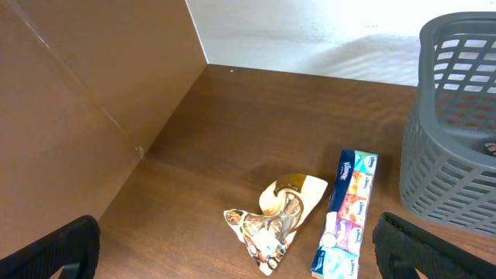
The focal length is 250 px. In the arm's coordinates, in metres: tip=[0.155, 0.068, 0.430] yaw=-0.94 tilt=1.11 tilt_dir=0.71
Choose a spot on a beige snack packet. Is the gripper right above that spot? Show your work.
Beige snack packet: at (290, 198)
Going straight down, the gripper lands: below the picture
Gap right in the picture ≈ 0.019 m
Gap up in the picture ≈ 0.185 m
Picture right, in the arm's axes = (cos(yaw), sin(yaw)) = (cos(-0.94), sin(-0.94)) = (0.590, -0.808)
Picture up, in the arm's axes = (-sin(yaw), cos(yaw)) = (0.808, 0.590)
Move = gap right · picture right + gap up · picture up = 0.019 · (0.590, -0.808) + 0.185 · (0.808, 0.590) = (0.161, 0.094) m
Target = tip + move = (0.155, 0.068) + (0.161, 0.094) = (0.316, 0.162) m
Distance to move = √(0.161² + 0.094²) = 0.186 m
Lined up (within 0.02 m)? 0.186 ≥ 0.02, so no
